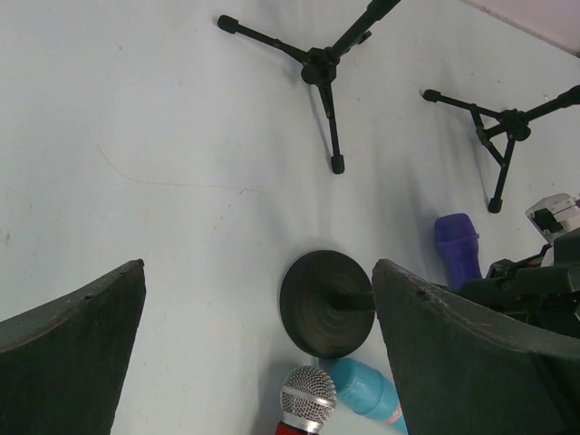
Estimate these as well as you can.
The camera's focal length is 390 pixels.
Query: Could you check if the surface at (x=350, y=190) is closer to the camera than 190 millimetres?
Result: No
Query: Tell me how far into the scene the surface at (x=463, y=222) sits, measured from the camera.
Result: About 486 millimetres from the camera.
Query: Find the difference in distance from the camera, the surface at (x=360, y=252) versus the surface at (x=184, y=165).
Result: Roughly 80 millimetres.
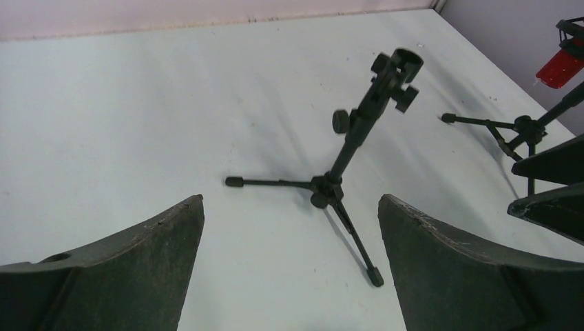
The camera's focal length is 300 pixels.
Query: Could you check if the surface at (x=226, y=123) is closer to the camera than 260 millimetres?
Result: No
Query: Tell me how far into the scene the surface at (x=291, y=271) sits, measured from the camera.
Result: About 324 millimetres from the camera.
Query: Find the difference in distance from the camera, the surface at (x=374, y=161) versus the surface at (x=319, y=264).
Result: Roughly 99 millimetres.
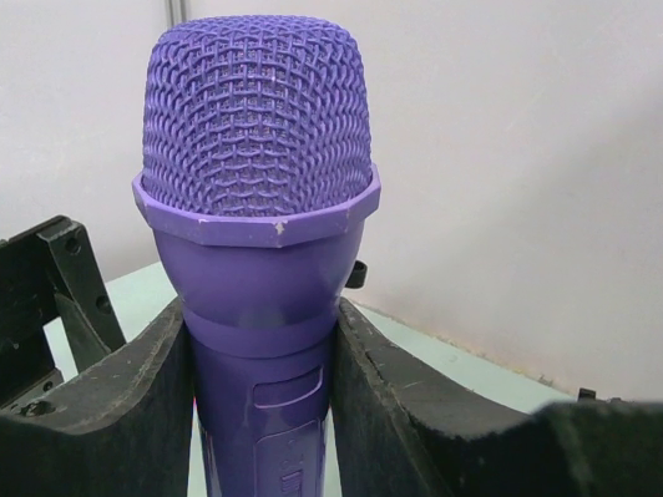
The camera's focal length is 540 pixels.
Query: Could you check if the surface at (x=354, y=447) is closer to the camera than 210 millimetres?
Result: Yes
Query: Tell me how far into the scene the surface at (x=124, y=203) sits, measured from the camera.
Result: About 921 millimetres from the camera.
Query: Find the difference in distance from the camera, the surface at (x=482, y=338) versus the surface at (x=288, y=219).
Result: Roughly 648 millimetres.
